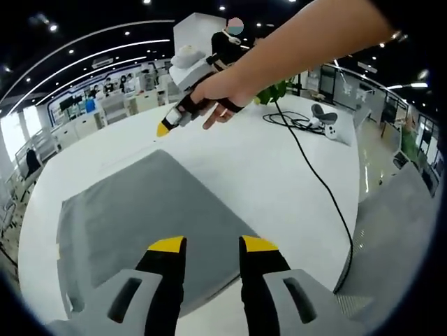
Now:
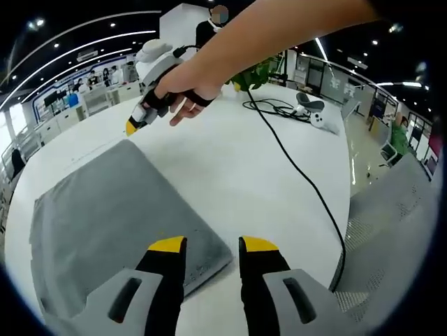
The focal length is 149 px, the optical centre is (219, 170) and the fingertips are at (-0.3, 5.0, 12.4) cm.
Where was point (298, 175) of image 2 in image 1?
[317, 181]
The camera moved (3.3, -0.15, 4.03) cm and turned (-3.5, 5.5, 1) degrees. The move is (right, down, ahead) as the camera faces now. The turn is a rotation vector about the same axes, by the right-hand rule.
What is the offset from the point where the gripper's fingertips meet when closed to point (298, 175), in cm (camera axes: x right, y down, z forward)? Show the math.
In image 1: (317, 181)
Lens distortion: too large to triangulate
Estimated depth ≈ 25.8 cm
Right of the camera ≈ 15.4 cm
Down from the camera ≈ 0.9 cm
Offset = (right, down, depth) − fingertips = (15.4, 0.9, 25.8) − (-0.3, 5.0, 12.4) = (15.7, -4.1, 13.4) cm
Between the fingers? no
